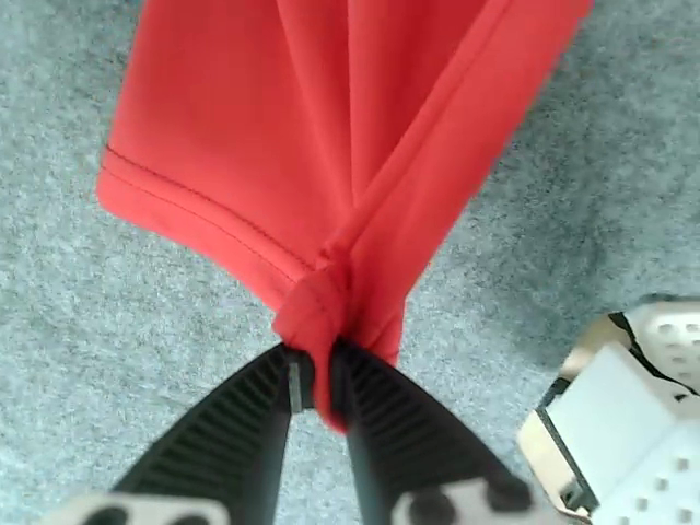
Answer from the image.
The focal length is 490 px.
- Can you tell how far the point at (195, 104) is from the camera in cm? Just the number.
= 17
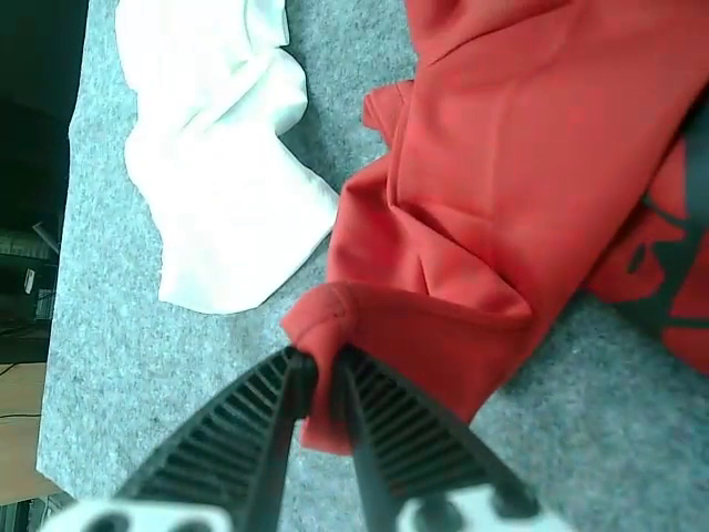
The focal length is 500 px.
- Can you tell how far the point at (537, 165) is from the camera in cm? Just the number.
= 14
